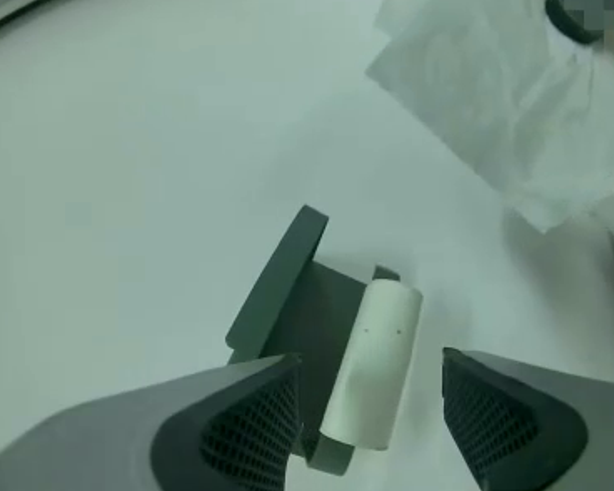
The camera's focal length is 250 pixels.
<question>Tell me which of point (356, 94) and point (202, 131) sits nearer to the lens.</question>
<answer>point (202, 131)</answer>
<question>Need depth of point (226, 91) from the camera. Report lengths in inches. Leave out the unit.</question>
<answer>14.8</answer>
<question>Say the depth of point (342, 182). Report lengths in inches. Leave out the unit.</question>
<answer>12.6</answer>
<question>Say the depth of point (461, 384). Report lengths in inches. Leave out the unit.</question>
<answer>2.6</answer>
